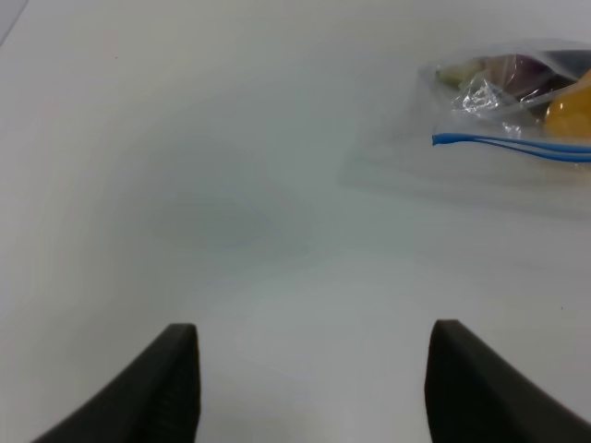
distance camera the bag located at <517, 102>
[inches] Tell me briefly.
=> 17.3 inches from the camera.
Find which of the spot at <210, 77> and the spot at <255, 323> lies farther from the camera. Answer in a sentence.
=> It would be the spot at <210, 77>.
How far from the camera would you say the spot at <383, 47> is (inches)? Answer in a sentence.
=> Its depth is about 20.2 inches.
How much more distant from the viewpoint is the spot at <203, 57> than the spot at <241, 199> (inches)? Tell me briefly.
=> Something like 3.9 inches.
